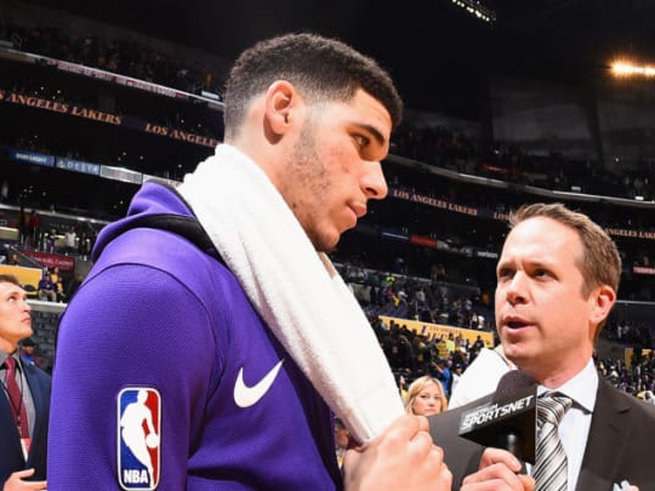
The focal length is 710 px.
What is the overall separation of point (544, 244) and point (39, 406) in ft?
10.4

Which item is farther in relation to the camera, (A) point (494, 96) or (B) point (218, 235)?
(A) point (494, 96)

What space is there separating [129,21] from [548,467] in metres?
31.4

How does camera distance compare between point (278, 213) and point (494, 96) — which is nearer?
point (278, 213)

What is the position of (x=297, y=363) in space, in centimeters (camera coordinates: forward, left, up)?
(110, 5, -18)

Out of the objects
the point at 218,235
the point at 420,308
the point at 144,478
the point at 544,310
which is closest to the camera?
the point at 144,478

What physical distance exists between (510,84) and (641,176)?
8.76 meters

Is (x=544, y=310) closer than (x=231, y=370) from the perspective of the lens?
No

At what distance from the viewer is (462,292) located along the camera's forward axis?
3259 centimetres

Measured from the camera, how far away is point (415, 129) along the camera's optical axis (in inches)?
1366

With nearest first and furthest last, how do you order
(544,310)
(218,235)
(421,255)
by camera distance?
1. (218,235)
2. (544,310)
3. (421,255)

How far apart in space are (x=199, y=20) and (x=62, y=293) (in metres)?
17.6

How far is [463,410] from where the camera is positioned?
209 centimetres

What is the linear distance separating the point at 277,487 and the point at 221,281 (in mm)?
314

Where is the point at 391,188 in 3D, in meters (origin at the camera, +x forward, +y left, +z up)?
(30.92, -2.80, 2.50)

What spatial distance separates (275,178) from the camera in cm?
130

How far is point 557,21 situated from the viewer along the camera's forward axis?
113ft

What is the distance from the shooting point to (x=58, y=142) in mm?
26833

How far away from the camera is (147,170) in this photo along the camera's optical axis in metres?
28.2

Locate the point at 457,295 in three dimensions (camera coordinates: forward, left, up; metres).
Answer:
(32.26, -6.00, -2.29)

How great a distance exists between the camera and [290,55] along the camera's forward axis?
140cm

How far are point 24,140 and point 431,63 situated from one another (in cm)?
2081

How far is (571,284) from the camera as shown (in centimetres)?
202
